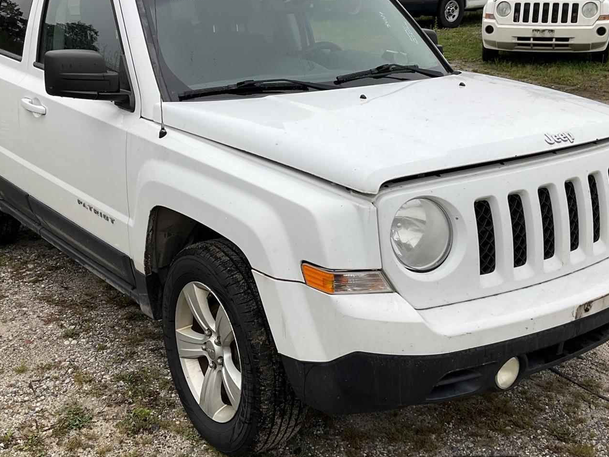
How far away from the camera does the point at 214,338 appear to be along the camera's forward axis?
125 inches

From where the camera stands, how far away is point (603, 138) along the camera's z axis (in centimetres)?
312

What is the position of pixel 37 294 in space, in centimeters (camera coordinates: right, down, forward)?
(-162, 40, 486)

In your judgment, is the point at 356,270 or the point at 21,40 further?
the point at 21,40

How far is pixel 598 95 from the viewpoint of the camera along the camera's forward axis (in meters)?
10.7

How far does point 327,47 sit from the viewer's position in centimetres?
392

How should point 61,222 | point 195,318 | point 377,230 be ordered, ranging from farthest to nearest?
point 61,222
point 195,318
point 377,230

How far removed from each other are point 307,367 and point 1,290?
292cm

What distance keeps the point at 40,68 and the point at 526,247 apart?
8.95 ft

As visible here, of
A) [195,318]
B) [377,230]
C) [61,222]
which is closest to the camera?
[377,230]

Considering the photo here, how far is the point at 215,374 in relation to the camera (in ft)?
10.6

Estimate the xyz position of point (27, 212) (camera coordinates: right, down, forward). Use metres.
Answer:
(-1.61, -0.09, 4.62)

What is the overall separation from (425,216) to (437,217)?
0.13 ft

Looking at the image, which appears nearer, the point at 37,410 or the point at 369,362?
the point at 369,362

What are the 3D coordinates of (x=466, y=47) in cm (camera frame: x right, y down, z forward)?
(287, -321, 1413)

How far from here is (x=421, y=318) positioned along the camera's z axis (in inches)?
102

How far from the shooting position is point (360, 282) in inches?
101

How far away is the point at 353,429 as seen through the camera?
3473 mm

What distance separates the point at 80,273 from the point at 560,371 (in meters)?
2.99

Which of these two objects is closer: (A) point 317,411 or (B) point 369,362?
(B) point 369,362

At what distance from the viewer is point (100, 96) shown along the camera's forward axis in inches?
133

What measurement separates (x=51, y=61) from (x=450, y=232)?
177cm

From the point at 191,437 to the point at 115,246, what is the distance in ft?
3.10
